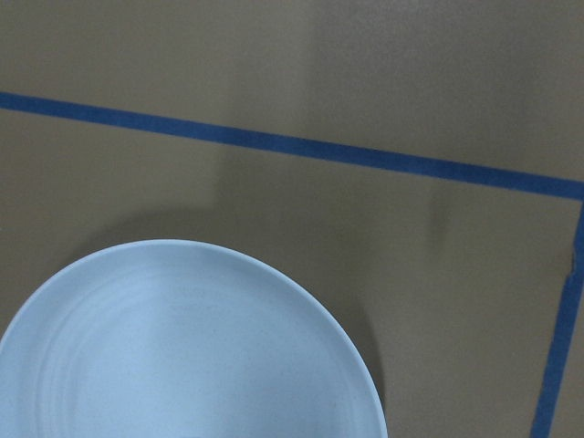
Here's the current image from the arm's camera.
Input: Estimate the distance between the camera and pixel <154, 115>.
A: 0.516m
B: 0.246m
Output: B
Input: Is the gap between the camera and pixel <498, 284> smaller than 0.15m?
A: Yes
B: No
Output: B
Input: Pixel <197, 370> is how far from the camera?
A: 0.151m
B: 0.246m
C: 0.092m
D: 0.057m
Output: B
Input: what is distance between pixel <198, 418> and pixel <440, 157>
A: 0.117m
B: 0.353m
C: 0.203m
Output: C
Input: Range to pixel <37, 64>?
A: 0.142m
B: 0.253m
Output: B
Input: What's the range from the camera to pixel <392, 176>?
A: 0.232m
B: 0.789m
C: 0.428m
Output: A
Input: Guess how far pixel <440, 157> is from the lens.
A: 0.384m
B: 0.228m
Output: B
Input: What's the depth to pixel <198, 418>?
A: 0.175m
B: 0.349m
C: 0.492m
D: 0.247m
Output: D
